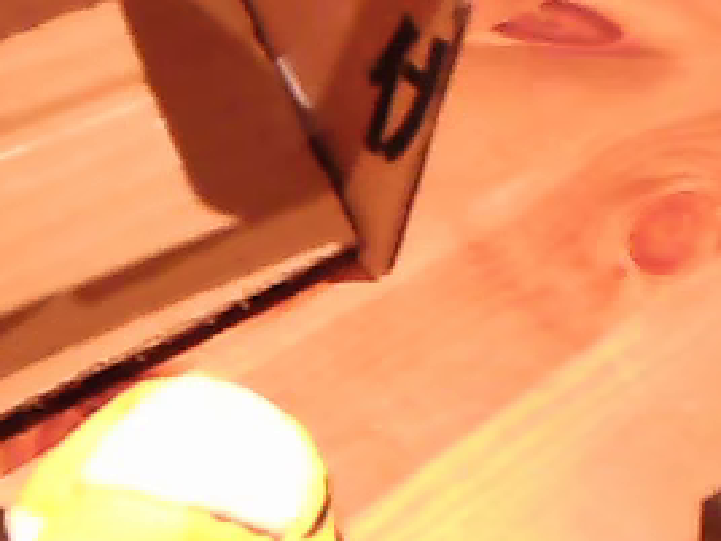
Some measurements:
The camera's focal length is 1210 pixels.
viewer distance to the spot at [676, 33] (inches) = 14.4
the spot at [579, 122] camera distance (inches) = 13.0
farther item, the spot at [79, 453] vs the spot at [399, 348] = spot at [399, 348]
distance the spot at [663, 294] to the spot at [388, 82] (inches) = 3.6
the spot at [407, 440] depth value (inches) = 10.1
